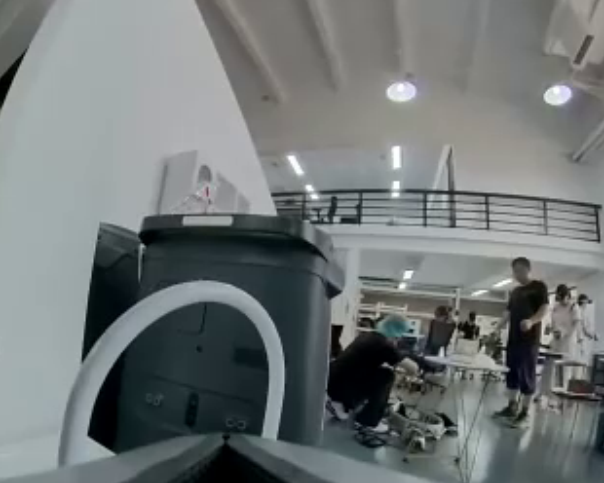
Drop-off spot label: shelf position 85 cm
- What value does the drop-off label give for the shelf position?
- The label gives a shelf position of 85 cm.
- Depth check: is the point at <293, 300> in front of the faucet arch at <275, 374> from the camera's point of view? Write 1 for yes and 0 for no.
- 0
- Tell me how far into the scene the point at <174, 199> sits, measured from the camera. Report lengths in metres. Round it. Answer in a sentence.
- It's 1.9 metres away.
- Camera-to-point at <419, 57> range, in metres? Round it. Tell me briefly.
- Roughly 4.9 metres.
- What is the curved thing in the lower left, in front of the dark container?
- It is a smooth white arch.
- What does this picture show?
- A wide-angle view of a bright, high-ceilinged indoor workspace, with a white arch and a large dark bin-like container up close and several people around tables in the background.
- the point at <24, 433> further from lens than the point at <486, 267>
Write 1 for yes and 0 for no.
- 0
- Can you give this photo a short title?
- People at work in a bright workshop
